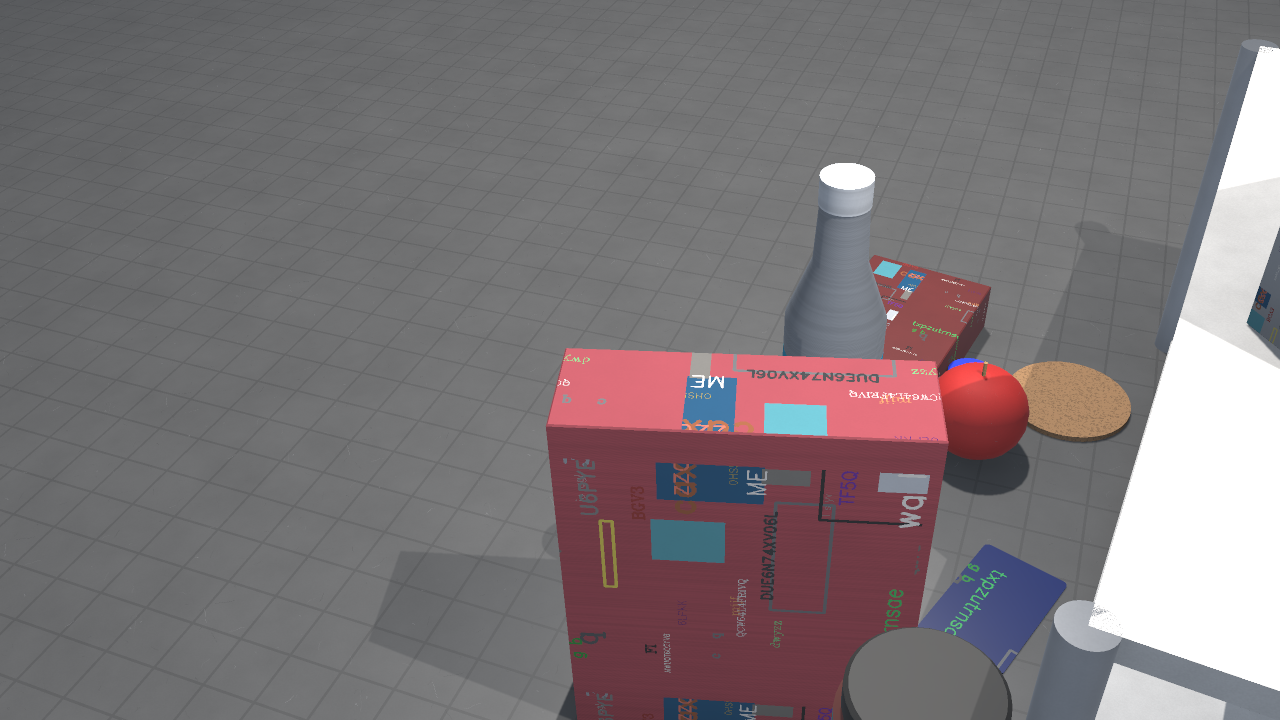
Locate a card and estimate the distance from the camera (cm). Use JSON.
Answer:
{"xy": [995, 604], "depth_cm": 69.8}

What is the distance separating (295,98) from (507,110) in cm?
24.1

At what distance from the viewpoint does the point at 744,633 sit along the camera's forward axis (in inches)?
23.02

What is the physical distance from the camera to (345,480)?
803 mm

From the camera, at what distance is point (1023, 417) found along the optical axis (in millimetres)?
768

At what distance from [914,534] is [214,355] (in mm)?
605

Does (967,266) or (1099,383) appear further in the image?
(967,266)

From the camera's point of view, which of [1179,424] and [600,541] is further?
[600,541]

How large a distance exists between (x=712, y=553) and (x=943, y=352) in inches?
13.61

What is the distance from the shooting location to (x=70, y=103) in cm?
129.8

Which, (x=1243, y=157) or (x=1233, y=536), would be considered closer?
(x=1233, y=536)

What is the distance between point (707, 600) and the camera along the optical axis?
1.878ft

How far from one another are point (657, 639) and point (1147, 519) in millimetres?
257

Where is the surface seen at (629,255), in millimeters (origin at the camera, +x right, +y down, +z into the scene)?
(-9, -90, 1016)

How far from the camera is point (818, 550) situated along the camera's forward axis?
54.4 centimetres

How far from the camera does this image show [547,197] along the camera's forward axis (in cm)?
109.9

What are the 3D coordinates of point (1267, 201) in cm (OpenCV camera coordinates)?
(31.7, -8.0, 59.7)

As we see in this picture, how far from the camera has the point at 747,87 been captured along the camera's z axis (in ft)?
4.179
